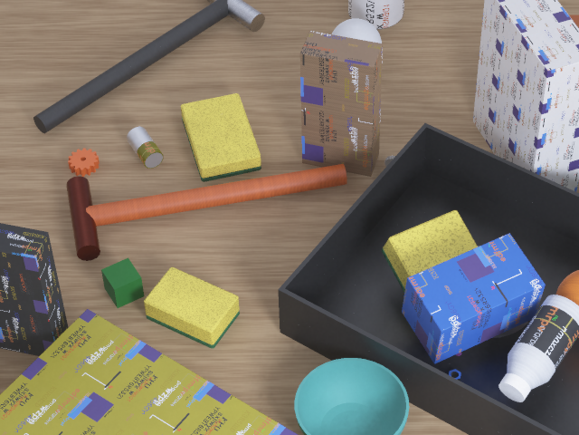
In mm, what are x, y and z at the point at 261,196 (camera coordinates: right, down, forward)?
(-32, -25, 1812)

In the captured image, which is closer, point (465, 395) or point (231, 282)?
point (465, 395)

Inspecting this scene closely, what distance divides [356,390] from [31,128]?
568 mm

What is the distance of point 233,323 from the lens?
170.4 cm

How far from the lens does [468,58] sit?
1.980m

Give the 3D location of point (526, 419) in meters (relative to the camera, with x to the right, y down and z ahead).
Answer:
(0.235, 0.199, 1.523)

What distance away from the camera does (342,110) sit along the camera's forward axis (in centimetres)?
177.6

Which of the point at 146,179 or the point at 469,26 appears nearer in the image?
the point at 146,179

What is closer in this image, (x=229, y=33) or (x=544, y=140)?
(x=544, y=140)

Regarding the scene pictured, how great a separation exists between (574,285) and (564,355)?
8.6 centimetres

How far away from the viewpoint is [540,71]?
1663mm

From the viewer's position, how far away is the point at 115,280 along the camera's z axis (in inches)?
67.13

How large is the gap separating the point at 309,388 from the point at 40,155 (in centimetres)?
49.8

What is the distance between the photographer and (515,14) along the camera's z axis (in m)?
1.706

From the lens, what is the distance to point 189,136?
1.872 m

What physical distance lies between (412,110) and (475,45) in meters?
0.146

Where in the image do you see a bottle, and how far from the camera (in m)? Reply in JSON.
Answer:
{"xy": [541, 347], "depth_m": 1.573}

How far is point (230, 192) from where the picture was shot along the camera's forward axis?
5.916ft
